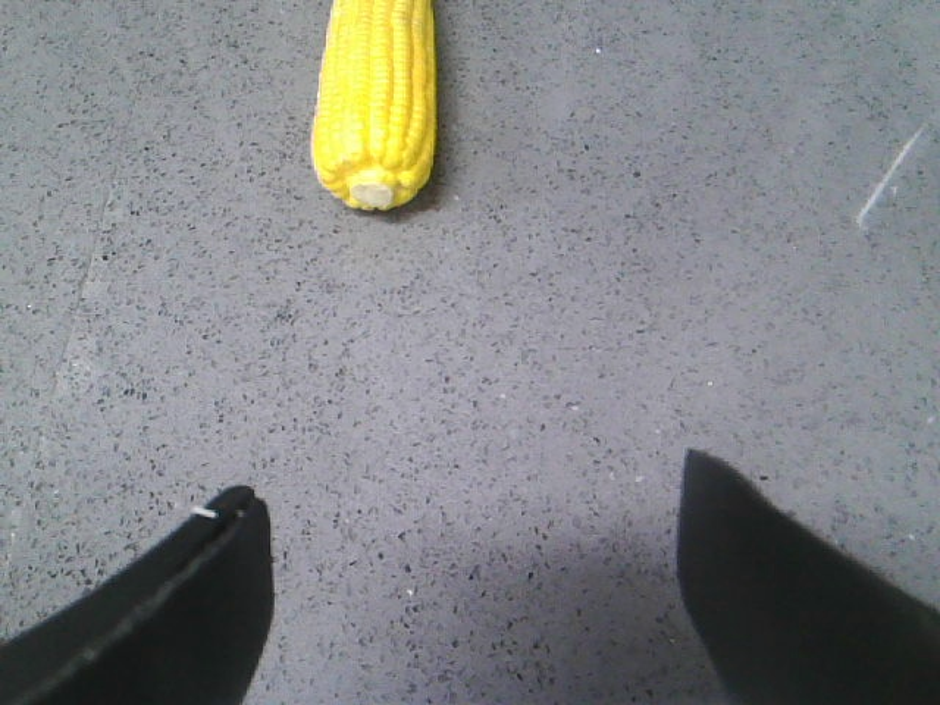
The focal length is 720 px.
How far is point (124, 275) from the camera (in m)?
0.30
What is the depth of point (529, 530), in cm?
25.5
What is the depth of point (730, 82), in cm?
36.1
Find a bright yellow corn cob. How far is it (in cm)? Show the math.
Position in the image: (376, 99)
Endpoints: (317, 105), (435, 105)
Apparent size = 435 − 317 = 118 px
Real size ≈ 4.9 cm
Distance from the camera = focal length × real size / apparent size = 720 × 4.9 / 118 = 29.9 cm
